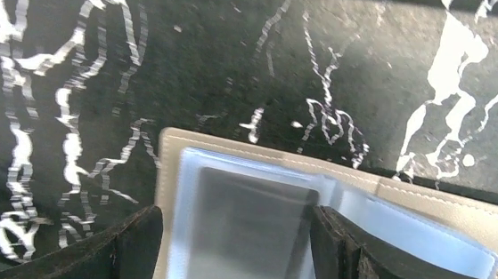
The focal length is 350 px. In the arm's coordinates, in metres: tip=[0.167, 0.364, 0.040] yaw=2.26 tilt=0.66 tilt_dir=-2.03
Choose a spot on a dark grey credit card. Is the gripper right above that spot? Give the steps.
Dark grey credit card: pixel (245, 245)
Where the gripper would land: (245, 201)
Gap right in the picture ≈ 0.001 m
Gap up in the picture ≈ -0.023 m
Picture right, in the arm's axes = (cos(yaw), sin(yaw)) = (cos(2.26), sin(2.26)) = (-0.636, 0.772)
Picture up, in the arm's axes = (-sin(yaw), cos(yaw)) = (-0.772, -0.636)
Move = gap right · picture right + gap up · picture up = 0.001 · (-0.636, 0.772) + (-0.023) · (-0.772, -0.636) = (0.017, 0.015) m
New position = tip + move = (0.167, 0.364) + (0.017, 0.015) = (0.184, 0.379) m
Length of the move = √(0.017² + 0.015²) = 0.023 m
Lined up (within 0.02 m)? 0.023 ≥ 0.02, so no
